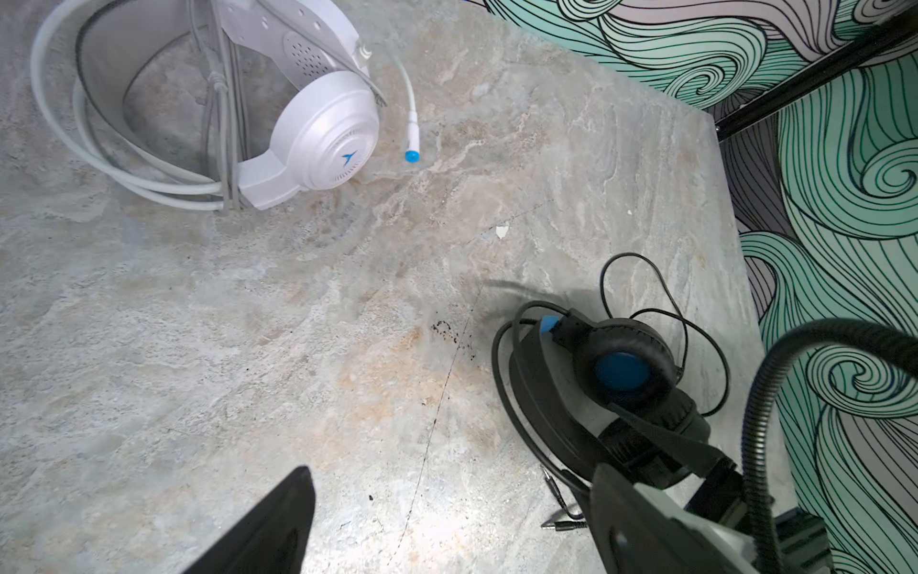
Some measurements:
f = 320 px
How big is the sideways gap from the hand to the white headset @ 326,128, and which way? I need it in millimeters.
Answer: Left 88 mm
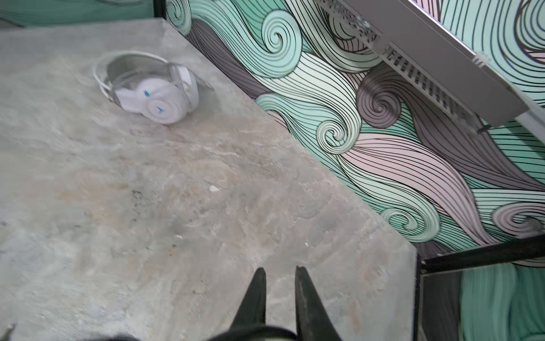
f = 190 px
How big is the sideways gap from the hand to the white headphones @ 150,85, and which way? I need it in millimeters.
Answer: Left 259 mm
